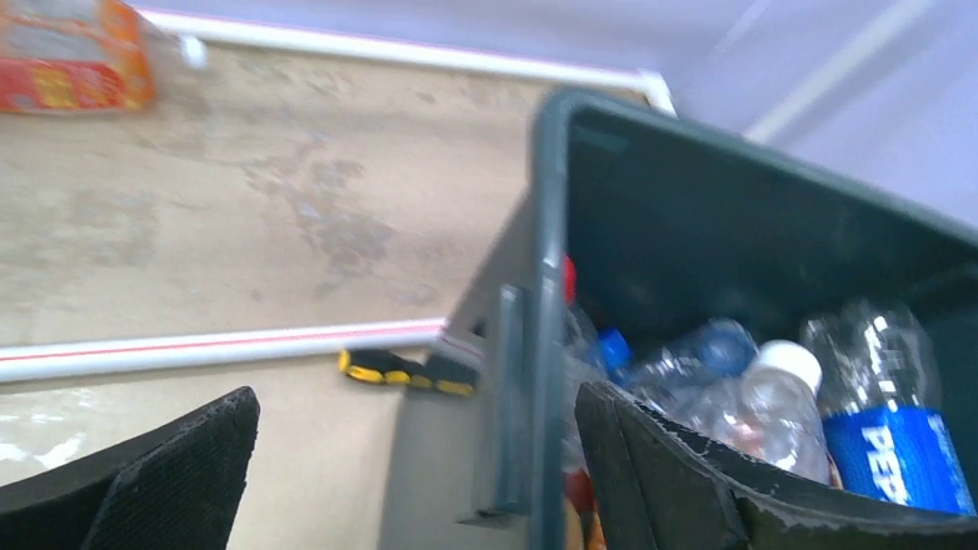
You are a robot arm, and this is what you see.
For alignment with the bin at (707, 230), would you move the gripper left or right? Right.
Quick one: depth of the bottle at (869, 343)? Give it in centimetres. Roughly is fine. Around 32 centimetres.
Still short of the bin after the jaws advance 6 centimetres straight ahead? Yes.
